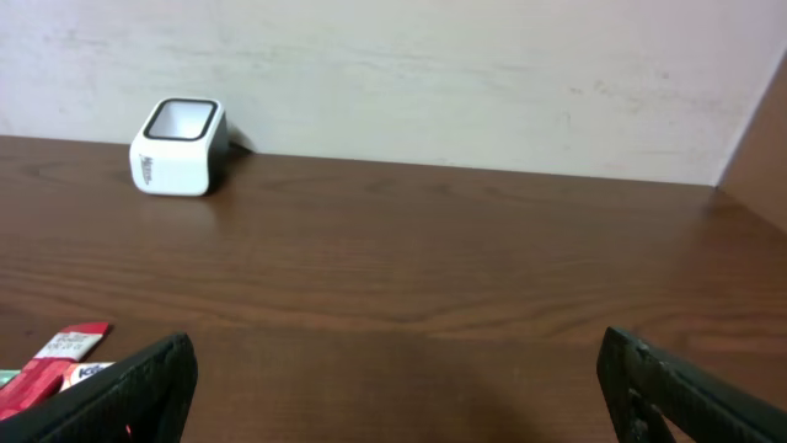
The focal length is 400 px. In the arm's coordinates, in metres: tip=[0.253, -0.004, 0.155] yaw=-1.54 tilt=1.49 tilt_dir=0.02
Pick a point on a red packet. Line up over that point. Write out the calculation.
Red packet: at (33, 385)
Where the gripper would land: below the image
Gap right in the image ≈ -0.215 m
Gap up in the image ≈ 0.098 m
Image right, in the arm's axes = (cos(yaw), sin(yaw)) = (cos(-1.54), sin(-1.54)) = (0.031, -1.000)
Image up, in the arm's axes = (-sin(yaw), cos(yaw)) = (1.000, 0.031)
Move = gap right · image right + gap up · image up = -0.215 · (0.031, -1.000) + 0.098 · (1.000, 0.031) = (0.091, 0.218) m
Target = tip + move = (0.253, -0.004) + (0.091, 0.218) = (0.344, 0.214) m
Length of the move = √(0.091² + 0.218²) = 0.236 m
Lined up already (within 0.02 m)? 0.236 ≥ 0.02, so no
